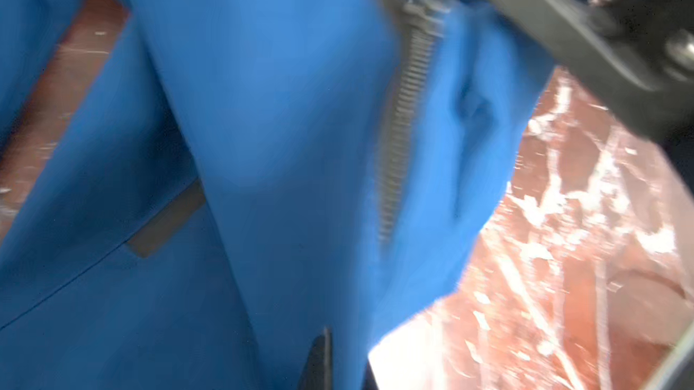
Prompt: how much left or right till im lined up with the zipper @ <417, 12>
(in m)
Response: right 0.022

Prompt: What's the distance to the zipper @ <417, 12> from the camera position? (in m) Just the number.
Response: 0.097

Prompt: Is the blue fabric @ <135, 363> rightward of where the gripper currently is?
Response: No

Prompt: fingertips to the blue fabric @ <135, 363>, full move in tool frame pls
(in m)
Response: left 0.086 / down 0.055 / forward 0.038

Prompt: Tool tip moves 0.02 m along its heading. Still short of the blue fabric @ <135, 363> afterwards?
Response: Yes

